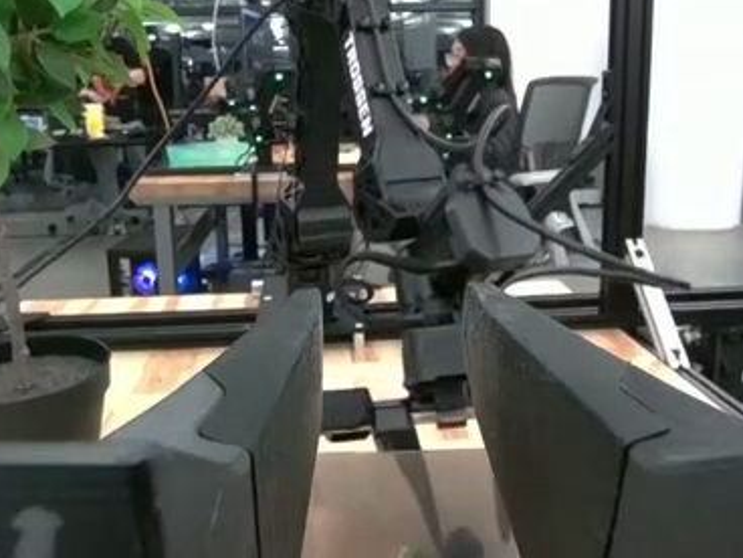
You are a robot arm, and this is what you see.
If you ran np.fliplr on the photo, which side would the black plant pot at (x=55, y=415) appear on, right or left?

right

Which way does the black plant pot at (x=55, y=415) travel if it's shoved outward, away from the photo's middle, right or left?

left

